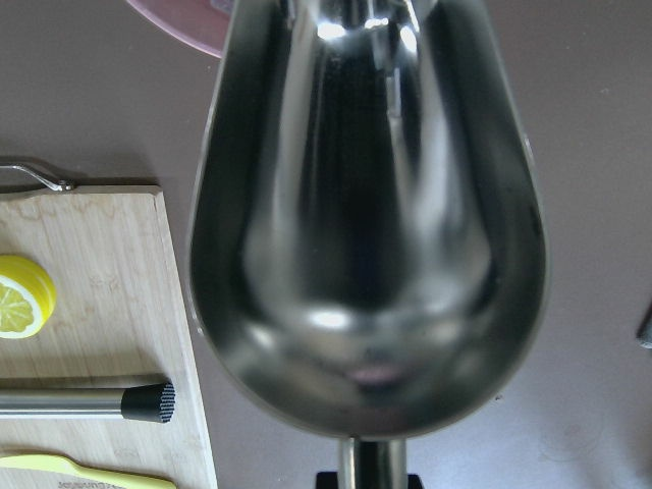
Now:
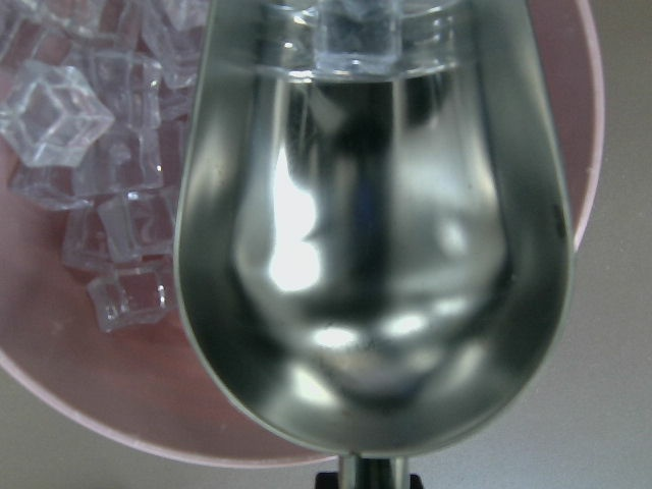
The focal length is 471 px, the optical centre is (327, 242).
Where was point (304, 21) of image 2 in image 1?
out of view
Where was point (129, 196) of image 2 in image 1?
out of view
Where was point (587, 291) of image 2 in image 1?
[540, 61]
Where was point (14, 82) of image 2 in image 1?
out of view
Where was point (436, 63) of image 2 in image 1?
out of view
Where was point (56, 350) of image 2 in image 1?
out of view
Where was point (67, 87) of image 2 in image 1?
out of view
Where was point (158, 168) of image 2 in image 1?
out of view
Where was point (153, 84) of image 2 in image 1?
out of view
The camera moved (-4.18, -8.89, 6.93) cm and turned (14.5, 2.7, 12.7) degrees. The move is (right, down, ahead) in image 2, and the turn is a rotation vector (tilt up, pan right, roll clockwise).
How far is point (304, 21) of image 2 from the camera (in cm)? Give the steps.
In image 1: out of view, so can't triangulate
Depth by eye ≈ 12.8 cm
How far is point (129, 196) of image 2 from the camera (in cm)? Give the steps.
In image 1: out of view, so can't triangulate
Depth by eye ≈ 16.0 cm
